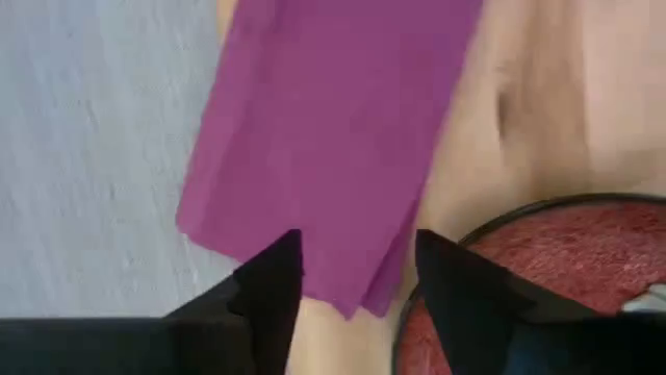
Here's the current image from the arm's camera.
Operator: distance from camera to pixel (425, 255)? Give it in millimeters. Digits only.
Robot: 97
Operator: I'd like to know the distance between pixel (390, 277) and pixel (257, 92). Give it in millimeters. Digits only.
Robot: 140
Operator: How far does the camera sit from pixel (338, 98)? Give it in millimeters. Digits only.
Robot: 194
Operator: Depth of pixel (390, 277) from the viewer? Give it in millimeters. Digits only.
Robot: 211
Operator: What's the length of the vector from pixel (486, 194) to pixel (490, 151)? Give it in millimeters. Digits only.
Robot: 25
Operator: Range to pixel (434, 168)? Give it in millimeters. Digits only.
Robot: 196
